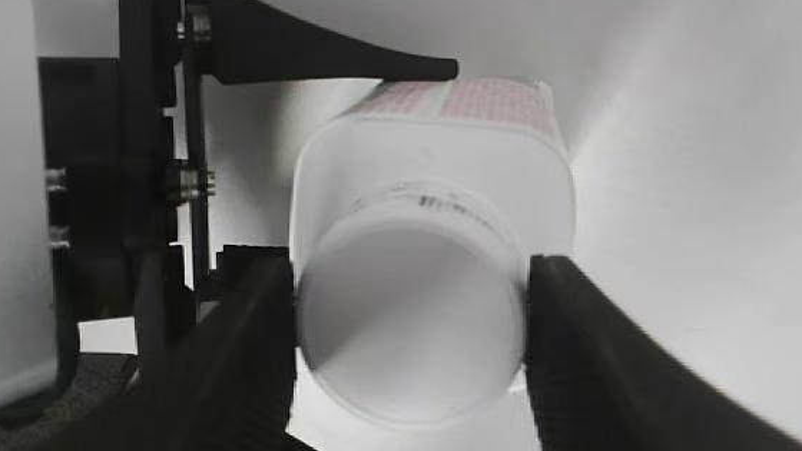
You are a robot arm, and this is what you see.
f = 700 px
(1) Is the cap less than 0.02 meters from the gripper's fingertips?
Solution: yes
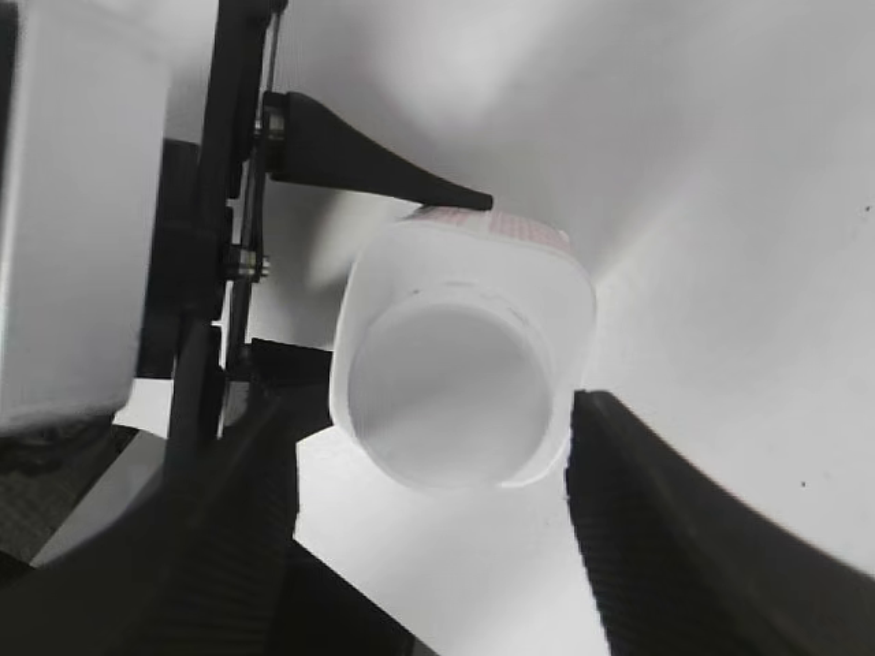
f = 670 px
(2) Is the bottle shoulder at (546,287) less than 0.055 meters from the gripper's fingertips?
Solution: yes
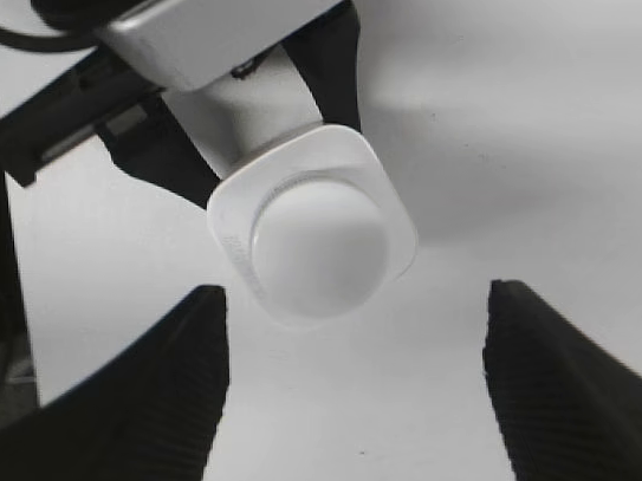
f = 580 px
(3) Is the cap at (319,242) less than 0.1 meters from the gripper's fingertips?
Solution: yes
